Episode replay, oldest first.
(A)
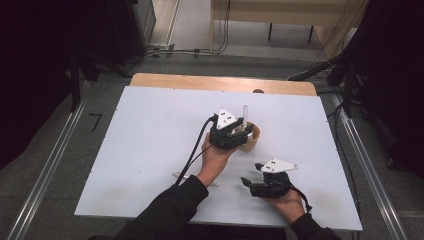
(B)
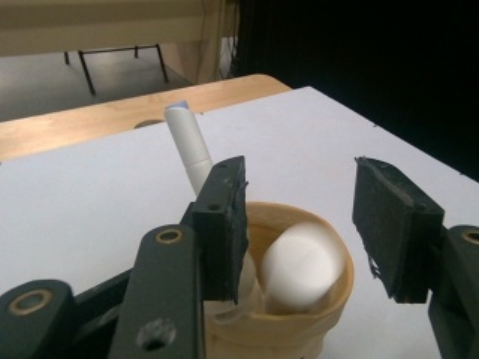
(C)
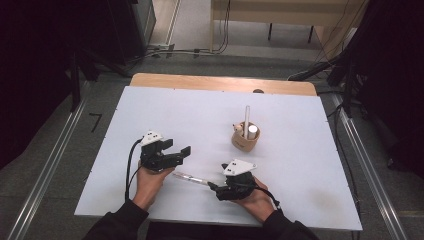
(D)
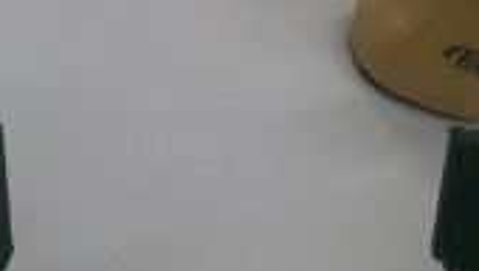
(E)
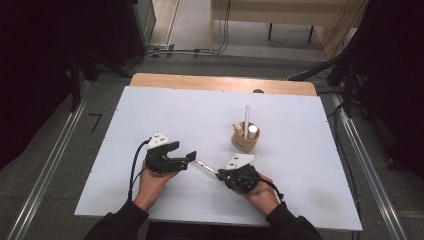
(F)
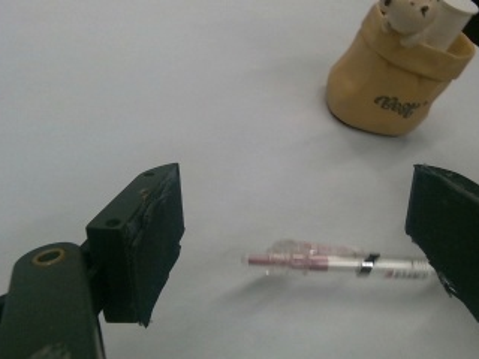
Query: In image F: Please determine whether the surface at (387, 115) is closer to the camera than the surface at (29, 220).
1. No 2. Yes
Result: 1
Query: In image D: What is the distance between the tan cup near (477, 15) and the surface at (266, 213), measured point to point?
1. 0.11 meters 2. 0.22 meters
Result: 1
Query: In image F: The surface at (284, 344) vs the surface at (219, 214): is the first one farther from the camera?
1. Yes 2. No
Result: 2
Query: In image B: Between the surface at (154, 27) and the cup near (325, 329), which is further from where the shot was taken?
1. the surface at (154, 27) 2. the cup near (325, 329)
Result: 1
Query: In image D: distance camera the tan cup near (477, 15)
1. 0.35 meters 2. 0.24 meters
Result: 2
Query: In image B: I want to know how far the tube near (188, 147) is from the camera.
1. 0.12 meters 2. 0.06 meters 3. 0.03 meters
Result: 1
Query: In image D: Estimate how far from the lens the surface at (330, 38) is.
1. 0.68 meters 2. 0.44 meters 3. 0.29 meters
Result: 3
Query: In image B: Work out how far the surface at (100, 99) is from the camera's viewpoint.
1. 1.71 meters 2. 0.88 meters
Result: 1
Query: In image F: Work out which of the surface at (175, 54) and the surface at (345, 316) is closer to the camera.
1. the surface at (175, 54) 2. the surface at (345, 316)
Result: 2
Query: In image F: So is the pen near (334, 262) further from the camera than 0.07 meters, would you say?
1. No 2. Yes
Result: 2
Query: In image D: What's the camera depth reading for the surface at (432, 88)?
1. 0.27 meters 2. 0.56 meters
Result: 1
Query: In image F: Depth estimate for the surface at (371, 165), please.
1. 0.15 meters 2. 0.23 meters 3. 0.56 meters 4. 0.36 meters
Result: 2
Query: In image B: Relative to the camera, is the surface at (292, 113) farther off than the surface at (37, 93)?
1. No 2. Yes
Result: 1
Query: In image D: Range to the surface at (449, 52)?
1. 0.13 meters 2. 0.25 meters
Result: 2
